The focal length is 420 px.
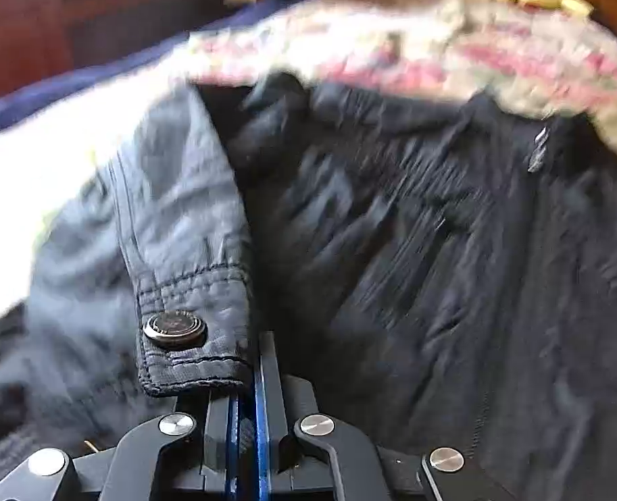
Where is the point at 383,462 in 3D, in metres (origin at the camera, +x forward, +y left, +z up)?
(0.074, -0.015, -0.040)

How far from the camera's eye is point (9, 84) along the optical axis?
83.3 centimetres

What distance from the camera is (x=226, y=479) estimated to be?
70mm

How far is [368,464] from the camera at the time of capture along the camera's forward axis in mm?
70

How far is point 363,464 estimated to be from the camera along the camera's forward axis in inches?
2.75

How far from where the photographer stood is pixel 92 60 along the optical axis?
1.132 m

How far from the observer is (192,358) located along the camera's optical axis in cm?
10.0

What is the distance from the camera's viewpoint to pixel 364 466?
69mm

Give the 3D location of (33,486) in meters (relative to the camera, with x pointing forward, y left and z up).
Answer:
(0.052, 0.044, -0.040)

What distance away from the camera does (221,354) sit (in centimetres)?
10.1

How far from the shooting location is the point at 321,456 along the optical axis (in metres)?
0.075
